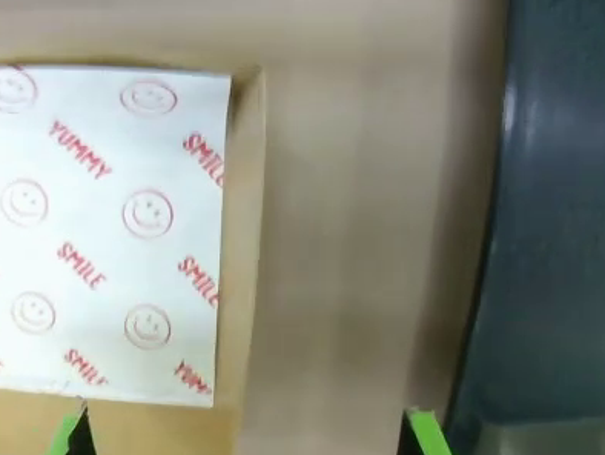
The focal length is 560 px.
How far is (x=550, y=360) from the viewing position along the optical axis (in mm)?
218

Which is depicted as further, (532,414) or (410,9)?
(532,414)

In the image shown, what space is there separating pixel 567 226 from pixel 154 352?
0.17 metres

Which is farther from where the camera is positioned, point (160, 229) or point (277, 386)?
point (277, 386)

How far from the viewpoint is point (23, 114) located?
0.16m

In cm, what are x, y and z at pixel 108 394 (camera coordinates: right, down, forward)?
(-7.8, 6.7, 20.8)

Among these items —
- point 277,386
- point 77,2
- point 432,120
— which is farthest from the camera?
point 277,386

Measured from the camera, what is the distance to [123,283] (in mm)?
197

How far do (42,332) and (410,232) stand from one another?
147 mm

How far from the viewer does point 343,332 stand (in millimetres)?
211

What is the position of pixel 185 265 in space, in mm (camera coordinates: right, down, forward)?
(-42, 13, 198)

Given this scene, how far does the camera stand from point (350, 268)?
20.4 cm

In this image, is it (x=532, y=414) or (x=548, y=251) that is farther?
(x=532, y=414)

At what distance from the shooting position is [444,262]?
207 millimetres

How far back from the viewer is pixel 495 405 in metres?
0.22

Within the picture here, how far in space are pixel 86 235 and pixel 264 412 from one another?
0.327ft

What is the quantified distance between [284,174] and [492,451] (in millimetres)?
145

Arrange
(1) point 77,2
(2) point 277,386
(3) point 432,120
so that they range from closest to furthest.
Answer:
(1) point 77,2
(3) point 432,120
(2) point 277,386

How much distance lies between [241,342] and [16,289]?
90mm

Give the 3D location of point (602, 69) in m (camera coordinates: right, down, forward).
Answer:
(0.116, -0.061, 0.187)

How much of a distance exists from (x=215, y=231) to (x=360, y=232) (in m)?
0.05

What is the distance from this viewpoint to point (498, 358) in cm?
21.5

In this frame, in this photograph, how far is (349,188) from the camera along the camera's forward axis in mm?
196
